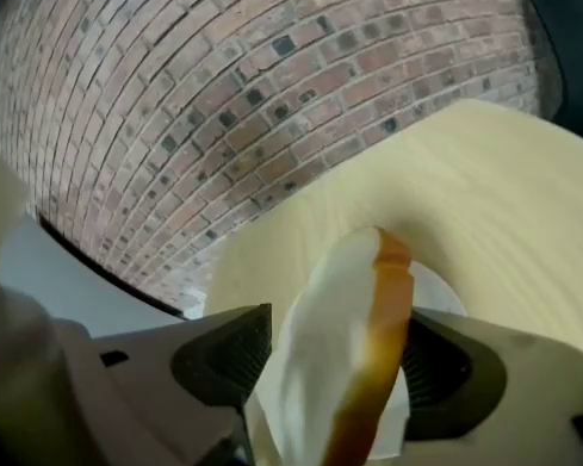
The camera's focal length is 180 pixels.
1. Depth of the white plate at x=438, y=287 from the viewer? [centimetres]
I'd estimate 10.1 centimetres.
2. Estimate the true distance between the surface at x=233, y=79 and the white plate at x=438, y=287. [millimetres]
The distance is about 523 millimetres.
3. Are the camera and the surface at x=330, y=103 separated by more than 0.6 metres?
No.
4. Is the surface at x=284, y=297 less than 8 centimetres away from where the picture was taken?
No.
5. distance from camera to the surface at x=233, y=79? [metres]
0.339 metres from the camera.
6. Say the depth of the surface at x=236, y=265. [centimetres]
It's about 32.0 centimetres away.
